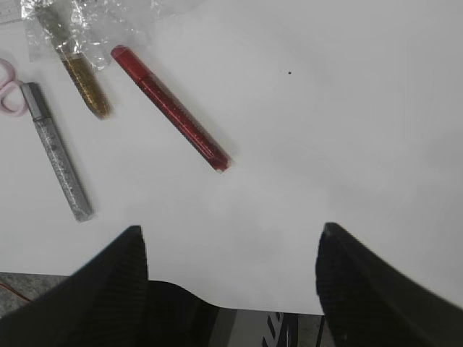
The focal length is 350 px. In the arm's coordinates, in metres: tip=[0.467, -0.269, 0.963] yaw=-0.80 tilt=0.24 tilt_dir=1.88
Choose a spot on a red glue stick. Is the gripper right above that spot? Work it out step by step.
Red glue stick: pixel (170, 108)
Spot straight below the gripper: (272, 125)
Error right in the picture ≈ -0.082 m
Error up in the picture ≈ 0.012 m
Picture right, in the arm's axes = (cos(yaw), sin(yaw)) = (cos(-0.80), sin(-0.80)) = (0.697, -0.717)
Picture up, in the arm's axes = (-sin(yaw), cos(yaw)) = (0.717, 0.697)
Move = error right × picture right + error up × picture up = -0.082 × (0.697, -0.717) + 0.012 × (0.717, 0.697) = (-0.049, 0.067) m
Target = tip + move = (0.467, -0.269) + (-0.049, 0.067) = (0.418, -0.202) m
Length of the move = √((-0.049)² + 0.067²) = 0.083 m
Lined up (within 0.02 m)? 0.083 ≥ 0.02, so no
